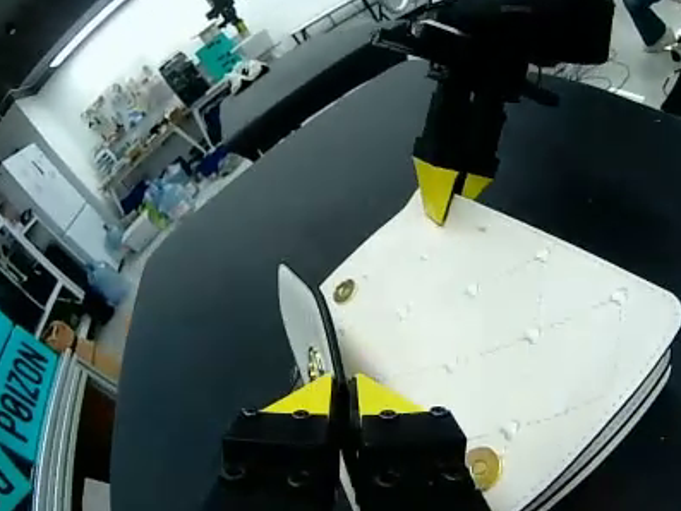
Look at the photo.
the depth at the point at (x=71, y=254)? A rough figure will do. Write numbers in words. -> Three thousand one hundred twenty-six millimetres
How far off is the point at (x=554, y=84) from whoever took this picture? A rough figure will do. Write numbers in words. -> Three hundred thirty-five millimetres
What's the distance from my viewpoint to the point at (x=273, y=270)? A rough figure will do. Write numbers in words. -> Three hundred ninety millimetres
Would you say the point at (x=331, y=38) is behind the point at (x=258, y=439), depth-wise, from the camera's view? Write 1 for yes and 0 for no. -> 1
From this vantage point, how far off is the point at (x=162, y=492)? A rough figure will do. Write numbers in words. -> Two hundred fifty millimetres
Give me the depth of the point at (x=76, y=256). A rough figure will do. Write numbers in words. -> Three thousand one hundred sixty millimetres
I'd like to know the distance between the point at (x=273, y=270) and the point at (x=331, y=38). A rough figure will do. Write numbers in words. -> One thousand four hundred thirty millimetres
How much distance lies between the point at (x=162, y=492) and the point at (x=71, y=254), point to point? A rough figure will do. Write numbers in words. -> Three thousand nine hundred seventy-four millimetres
